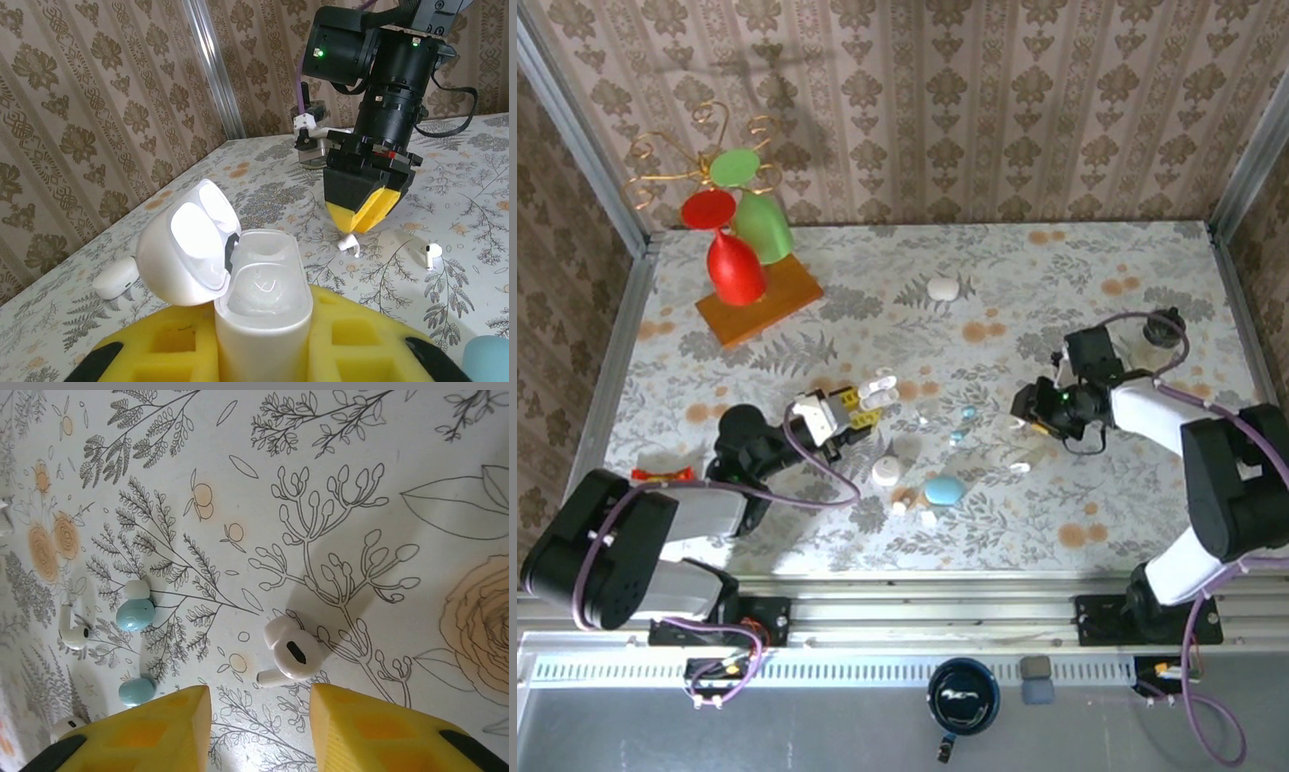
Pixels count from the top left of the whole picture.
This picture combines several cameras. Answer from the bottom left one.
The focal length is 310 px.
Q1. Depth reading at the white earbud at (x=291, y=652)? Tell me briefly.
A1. Around 99mm.

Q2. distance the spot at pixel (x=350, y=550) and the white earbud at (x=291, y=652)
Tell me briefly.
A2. The distance is about 37mm.

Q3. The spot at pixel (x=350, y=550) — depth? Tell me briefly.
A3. Its depth is about 92mm.

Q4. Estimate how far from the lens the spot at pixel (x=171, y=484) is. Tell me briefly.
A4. Roughly 127mm from the viewpoint.

